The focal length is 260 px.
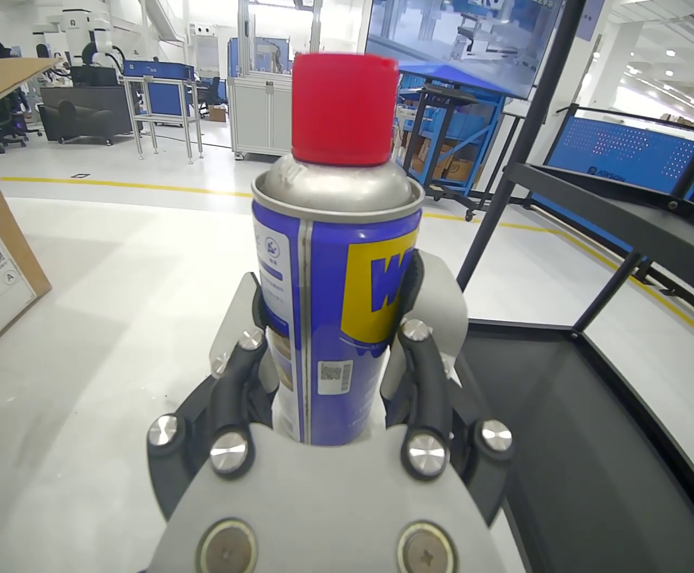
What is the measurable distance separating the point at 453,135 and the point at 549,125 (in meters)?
1.188

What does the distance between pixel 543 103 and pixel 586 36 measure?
11.840 ft

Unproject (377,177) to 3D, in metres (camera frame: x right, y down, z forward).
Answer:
(0.012, -0.029, 0.076)

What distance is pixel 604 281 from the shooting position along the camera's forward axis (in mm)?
1707

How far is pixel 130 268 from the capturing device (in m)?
0.290

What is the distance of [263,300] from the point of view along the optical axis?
10.2 cm

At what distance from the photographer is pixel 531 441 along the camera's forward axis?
39.6 centimetres

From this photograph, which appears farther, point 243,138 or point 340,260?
point 243,138

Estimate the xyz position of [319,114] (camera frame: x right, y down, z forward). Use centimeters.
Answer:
(-0.5, -4.4, 6.9)

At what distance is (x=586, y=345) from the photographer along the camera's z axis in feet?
1.851

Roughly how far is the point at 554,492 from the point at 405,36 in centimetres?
269.6

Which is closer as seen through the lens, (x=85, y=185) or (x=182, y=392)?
(x=182, y=392)

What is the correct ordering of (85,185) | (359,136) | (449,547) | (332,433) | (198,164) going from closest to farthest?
(449,547) < (359,136) < (332,433) < (85,185) < (198,164)

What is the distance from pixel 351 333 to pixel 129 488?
16.6 cm

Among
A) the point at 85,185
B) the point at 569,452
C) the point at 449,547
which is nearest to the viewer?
the point at 449,547

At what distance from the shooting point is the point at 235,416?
62 mm

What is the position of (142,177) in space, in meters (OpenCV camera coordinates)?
(-1.916, -0.987, 2.488)

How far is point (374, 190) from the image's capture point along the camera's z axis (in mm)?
74

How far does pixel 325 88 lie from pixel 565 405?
653 mm

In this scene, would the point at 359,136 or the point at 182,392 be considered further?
the point at 182,392

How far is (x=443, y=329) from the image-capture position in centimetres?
8.6

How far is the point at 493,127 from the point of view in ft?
7.987

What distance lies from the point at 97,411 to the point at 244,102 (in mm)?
3906
